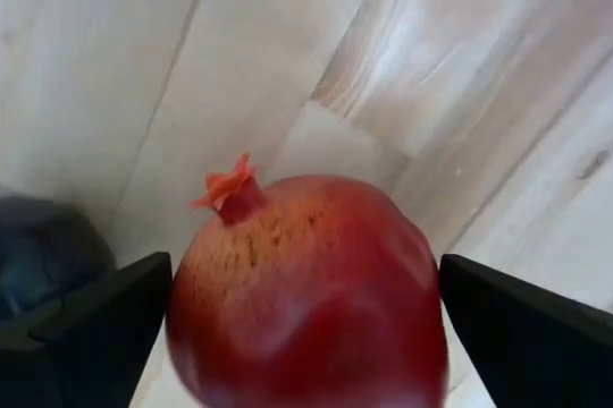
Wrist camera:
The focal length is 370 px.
(1) Is the dark fruit seen at [0, 266] leftwards compared to the claw? Reply YES or NO.
Solution: YES
(2) fingers to the red fruit seen at [304, 300] how far
Solution: Roughly 3.2 cm
